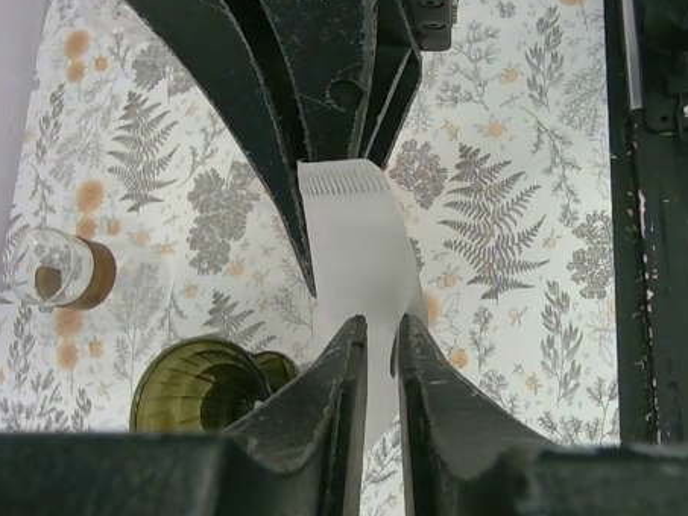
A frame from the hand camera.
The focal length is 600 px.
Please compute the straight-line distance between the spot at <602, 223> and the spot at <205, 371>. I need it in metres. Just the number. 0.361
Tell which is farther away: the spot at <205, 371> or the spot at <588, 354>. spot at <588, 354>
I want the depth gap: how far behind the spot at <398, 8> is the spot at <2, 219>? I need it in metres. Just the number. 0.634
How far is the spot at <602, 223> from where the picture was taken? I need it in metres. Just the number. 0.522
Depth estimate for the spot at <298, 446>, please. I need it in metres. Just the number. 0.072
